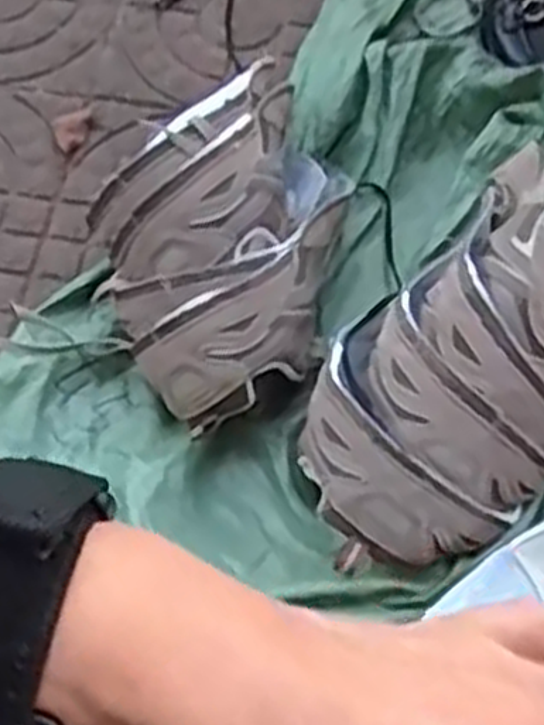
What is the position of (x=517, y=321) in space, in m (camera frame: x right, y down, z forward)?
(0.162, -0.026, 0.715)

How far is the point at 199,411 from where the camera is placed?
2.576 feet

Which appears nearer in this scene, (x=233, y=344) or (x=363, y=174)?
(x=233, y=344)

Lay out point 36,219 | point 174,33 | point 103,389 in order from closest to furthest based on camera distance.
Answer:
point 103,389
point 36,219
point 174,33

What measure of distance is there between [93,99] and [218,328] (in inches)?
14.90

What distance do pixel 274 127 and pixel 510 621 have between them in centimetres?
63.9

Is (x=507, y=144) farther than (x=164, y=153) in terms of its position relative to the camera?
Yes

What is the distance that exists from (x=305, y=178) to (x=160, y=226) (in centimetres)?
19.1

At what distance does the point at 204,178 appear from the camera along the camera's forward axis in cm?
77.7

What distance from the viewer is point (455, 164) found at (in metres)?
0.955

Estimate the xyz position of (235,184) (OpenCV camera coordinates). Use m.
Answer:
(-0.027, -0.126, 0.776)

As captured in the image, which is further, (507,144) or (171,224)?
(507,144)

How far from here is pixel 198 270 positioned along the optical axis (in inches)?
30.68

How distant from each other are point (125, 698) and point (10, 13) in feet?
3.421

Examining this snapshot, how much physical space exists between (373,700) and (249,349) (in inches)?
22.40

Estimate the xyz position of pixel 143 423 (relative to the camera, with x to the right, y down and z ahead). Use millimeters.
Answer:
(-105, 50, 856)

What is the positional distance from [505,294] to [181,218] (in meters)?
0.237

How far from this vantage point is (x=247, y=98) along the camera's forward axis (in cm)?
81.0

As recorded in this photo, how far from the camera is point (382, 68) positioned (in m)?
0.988

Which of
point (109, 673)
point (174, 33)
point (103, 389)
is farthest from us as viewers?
point (174, 33)

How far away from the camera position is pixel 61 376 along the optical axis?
0.869 metres

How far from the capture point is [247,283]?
2.480ft

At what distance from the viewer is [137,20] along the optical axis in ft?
3.591
